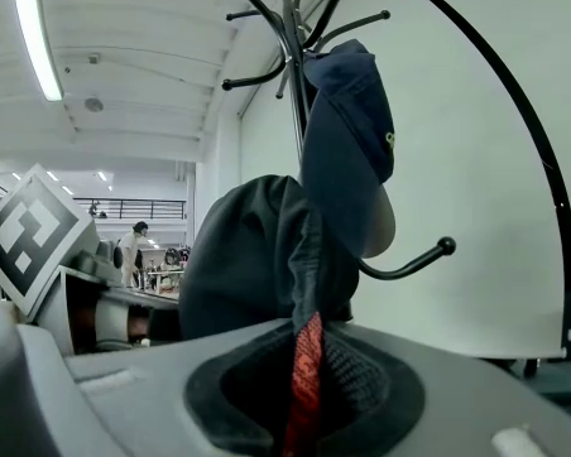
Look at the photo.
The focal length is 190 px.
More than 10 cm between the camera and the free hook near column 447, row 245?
Yes
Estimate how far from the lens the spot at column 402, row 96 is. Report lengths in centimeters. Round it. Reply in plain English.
Roughly 44 cm.
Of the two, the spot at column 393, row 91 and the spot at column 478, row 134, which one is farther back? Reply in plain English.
The spot at column 393, row 91, it's more distant.
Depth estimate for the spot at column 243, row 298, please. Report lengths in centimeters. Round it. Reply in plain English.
12 cm from the camera.
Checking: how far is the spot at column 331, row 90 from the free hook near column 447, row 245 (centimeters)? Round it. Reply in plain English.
Somewhere around 19 cm.
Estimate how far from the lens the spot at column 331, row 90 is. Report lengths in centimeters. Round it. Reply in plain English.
Estimated at 13 cm.
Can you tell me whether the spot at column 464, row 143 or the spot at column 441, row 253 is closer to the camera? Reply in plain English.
I'd say the spot at column 441, row 253.
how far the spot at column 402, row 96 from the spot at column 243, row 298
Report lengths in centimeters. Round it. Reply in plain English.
That's roughly 67 cm.
